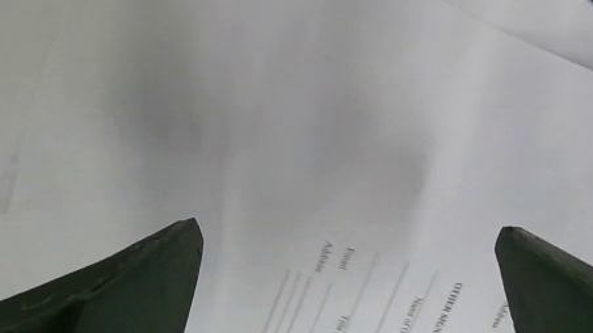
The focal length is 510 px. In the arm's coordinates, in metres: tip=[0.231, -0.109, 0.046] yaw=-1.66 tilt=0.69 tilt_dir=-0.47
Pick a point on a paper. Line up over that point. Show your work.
Paper: at (352, 134)
Spot straight below the gripper: (322, 201)
Offset right in the image ≈ 0.011 m
Offset up in the image ≈ 0.024 m
Image right, in the arm's axes = (cos(yaw), sin(yaw)) = (cos(-1.66), sin(-1.66)) = (-0.089, -0.996)
Image up, in the arm's axes = (-sin(yaw), cos(yaw)) = (0.996, -0.089)
Move = offset right × image right + offset up × image up = 0.011 × (-0.089, -0.996) + 0.024 × (0.996, -0.089) = (0.023, -0.013) m
Goal = tip + move = (0.231, -0.109) + (0.023, -0.013) = (0.254, -0.122) m
Length of the move = √(0.023² + (-0.013)²) = 0.026 m
Lined up before the move (within 0.02 m)? 0.026 ≥ 0.02, so no
